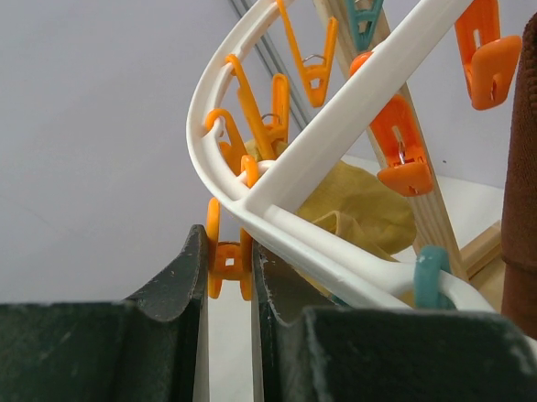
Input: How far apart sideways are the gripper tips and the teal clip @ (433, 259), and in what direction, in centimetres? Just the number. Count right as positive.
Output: +4.8
